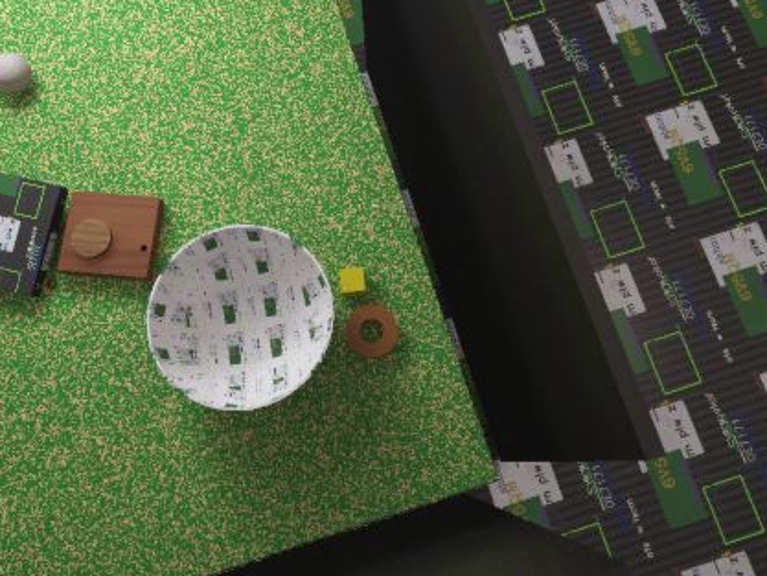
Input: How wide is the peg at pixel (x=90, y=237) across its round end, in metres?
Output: 0.05
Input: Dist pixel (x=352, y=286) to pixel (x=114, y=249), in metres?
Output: 0.33
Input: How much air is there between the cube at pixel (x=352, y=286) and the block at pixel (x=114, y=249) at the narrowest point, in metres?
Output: 0.26
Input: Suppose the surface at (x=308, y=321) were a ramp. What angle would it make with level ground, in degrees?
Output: 44
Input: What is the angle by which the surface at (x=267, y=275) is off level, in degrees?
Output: 41
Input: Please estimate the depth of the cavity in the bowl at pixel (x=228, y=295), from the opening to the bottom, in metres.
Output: 0.10
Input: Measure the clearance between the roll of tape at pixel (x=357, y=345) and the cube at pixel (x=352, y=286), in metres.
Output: 0.02
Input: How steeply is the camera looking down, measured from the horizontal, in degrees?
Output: 78
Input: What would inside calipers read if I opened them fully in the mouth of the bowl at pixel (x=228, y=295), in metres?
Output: 0.22
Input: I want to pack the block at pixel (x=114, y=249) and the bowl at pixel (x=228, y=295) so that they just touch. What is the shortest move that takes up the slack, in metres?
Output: 0.06
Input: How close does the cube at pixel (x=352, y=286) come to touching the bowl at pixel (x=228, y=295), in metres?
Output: 0.03
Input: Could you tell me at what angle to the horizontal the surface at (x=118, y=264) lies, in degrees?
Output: 1
